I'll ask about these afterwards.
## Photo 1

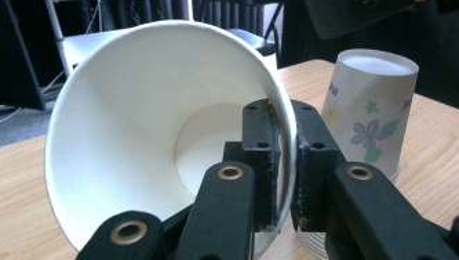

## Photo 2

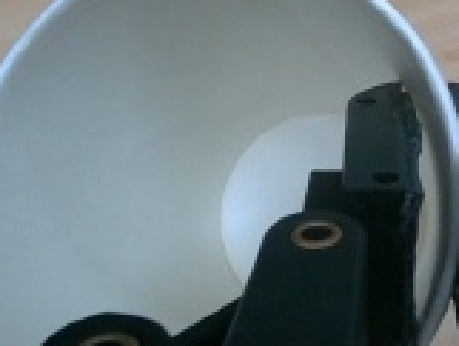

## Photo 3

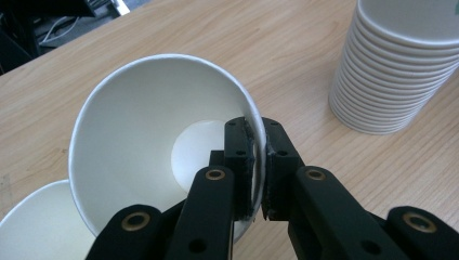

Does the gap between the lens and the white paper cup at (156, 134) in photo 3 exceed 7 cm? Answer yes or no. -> Yes
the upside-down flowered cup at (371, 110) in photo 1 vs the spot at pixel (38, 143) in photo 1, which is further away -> The spot at pixel (38, 143) in photo 1 is the farther one.
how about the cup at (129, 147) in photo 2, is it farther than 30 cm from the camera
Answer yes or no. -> No
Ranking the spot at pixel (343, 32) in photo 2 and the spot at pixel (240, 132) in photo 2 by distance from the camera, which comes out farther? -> The farther one is the spot at pixel (240, 132) in photo 2.
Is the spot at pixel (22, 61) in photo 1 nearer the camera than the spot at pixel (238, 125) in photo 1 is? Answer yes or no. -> No
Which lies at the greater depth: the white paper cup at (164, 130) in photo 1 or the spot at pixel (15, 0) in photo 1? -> The spot at pixel (15, 0) in photo 1 lies farther out.
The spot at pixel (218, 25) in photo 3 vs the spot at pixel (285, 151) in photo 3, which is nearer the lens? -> The spot at pixel (285, 151) in photo 3 is in front.
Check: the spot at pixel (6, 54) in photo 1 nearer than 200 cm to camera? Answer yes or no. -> Yes
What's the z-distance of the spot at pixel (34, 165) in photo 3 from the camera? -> I'd say 24.6 cm.
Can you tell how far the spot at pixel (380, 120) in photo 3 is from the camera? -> Its depth is about 18.6 cm.
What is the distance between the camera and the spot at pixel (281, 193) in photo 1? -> 8.3 cm from the camera.
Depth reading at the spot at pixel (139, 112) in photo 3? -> 13.9 cm from the camera.
